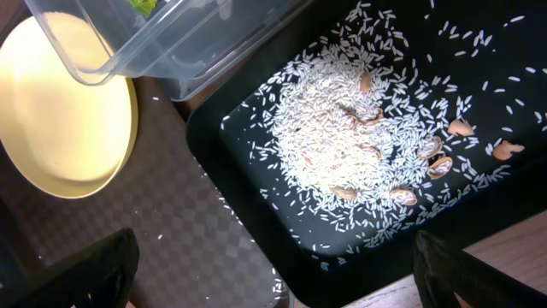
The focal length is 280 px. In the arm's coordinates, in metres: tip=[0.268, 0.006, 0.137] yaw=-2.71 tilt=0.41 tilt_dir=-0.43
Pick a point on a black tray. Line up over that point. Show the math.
Black tray: at (492, 209)
Going straight down, the gripper lands at: (318, 174)
Error right in the image ≈ 0.119 m
Error up in the image ≈ -0.013 m
Image right, in the arm's axes = (cos(yaw), sin(yaw)) = (cos(-2.71), sin(-2.71)) = (-0.908, -0.418)
Image up, in the arm's axes = (-sin(yaw), cos(yaw)) = (0.418, -0.908)
Move = error right * image right + error up * image up = 0.119 * (-0.908, -0.418) + (-0.013) * (0.418, -0.908) = (-0.113, -0.038) m
Target = tip + move = (0.268, 0.006) + (-0.113, -0.038) = (0.155, -0.032) m
Length of the move = sqrt((-0.113)^2 + (-0.038)^2) = 0.119 m
Lined up already (within 0.02 m)? 0.119 >= 0.02, so no
